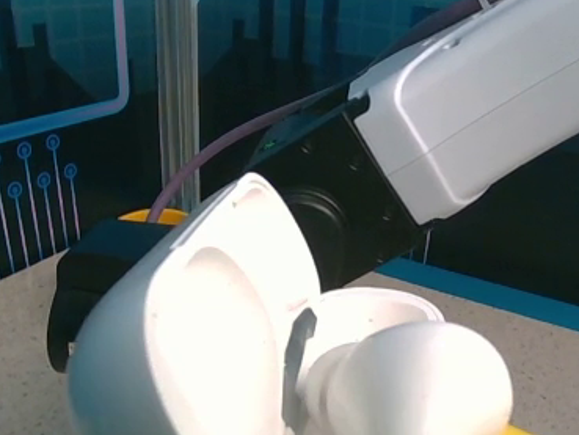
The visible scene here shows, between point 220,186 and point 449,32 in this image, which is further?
point 220,186

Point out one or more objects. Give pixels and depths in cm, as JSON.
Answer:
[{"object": "white charging case", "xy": [184, 354], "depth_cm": 5.5}]

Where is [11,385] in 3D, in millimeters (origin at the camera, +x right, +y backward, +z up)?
(-225, -520, -137)

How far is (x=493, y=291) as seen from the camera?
2.282 feet

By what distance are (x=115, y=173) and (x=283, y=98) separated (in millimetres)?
232

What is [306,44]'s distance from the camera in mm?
736

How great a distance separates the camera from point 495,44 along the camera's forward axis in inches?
7.74

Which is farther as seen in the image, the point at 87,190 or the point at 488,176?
the point at 87,190

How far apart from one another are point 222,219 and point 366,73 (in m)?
0.183

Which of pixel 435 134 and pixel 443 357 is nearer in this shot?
pixel 443 357

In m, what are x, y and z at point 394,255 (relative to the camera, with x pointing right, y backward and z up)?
(0.039, -0.221, -0.014)

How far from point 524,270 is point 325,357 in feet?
2.217

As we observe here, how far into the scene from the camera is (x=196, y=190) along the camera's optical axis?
34.95 inches

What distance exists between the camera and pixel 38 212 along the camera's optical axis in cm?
71.0

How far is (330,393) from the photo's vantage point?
63 millimetres

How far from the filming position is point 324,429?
0.063 metres

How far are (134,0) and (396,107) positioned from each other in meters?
0.634

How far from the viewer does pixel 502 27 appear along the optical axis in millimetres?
196
